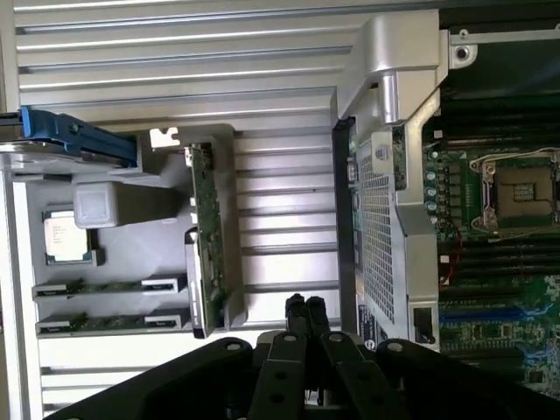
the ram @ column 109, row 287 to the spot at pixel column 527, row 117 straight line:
43.6 centimetres
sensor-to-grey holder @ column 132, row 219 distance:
23.6 centimetres
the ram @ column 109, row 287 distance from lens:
33.7 centimetres
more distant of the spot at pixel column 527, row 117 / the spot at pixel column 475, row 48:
the spot at pixel column 527, row 117
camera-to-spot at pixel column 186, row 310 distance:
34.4 centimetres
